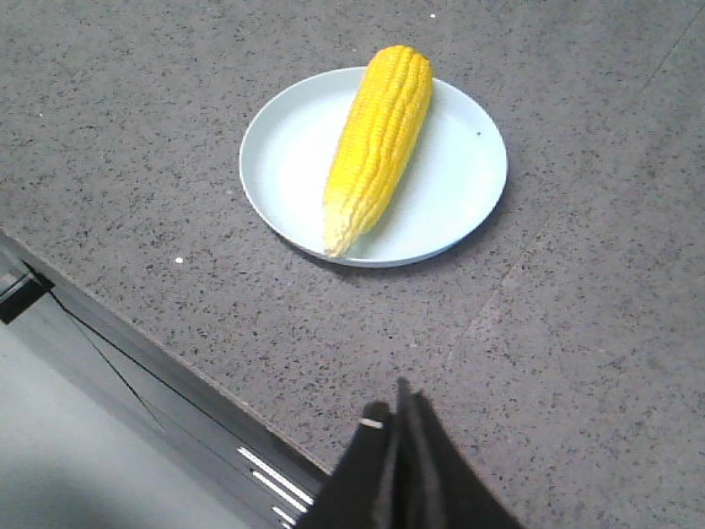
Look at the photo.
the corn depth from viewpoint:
40.1 cm
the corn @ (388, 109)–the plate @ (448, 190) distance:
6.9 cm
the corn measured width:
4.7 cm
